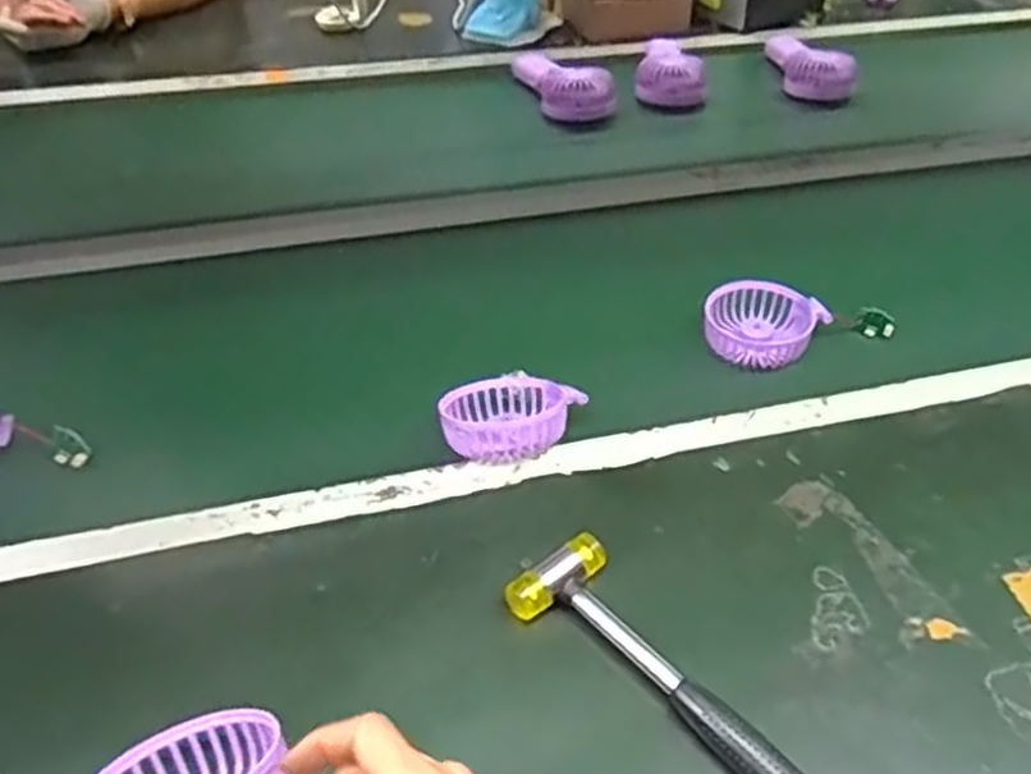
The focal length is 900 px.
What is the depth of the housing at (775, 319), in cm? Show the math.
Edge pixels: (702, 321), (832, 321)
True span ≈ 10.9 cm
Span in pixels = 832 − 702 = 130 px
Depth = focal length × true span / span in pixels = 900 × 10.9 / 130 = 75.5 cm
